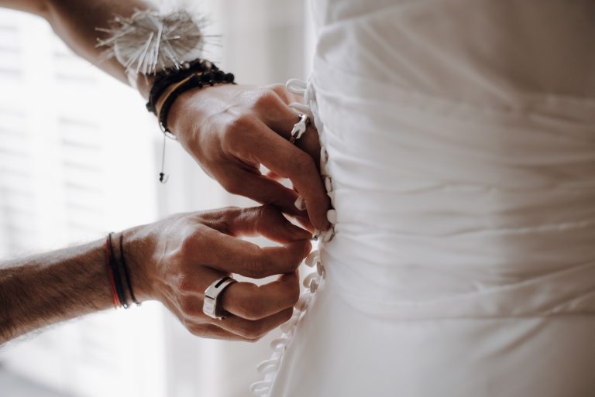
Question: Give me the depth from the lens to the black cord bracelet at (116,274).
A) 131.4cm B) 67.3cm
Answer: B)

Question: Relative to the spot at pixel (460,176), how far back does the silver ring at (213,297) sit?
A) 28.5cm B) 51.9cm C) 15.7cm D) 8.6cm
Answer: D)

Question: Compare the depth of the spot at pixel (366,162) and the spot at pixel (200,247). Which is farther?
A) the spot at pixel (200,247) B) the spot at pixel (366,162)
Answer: A)

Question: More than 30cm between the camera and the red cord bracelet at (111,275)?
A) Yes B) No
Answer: A)

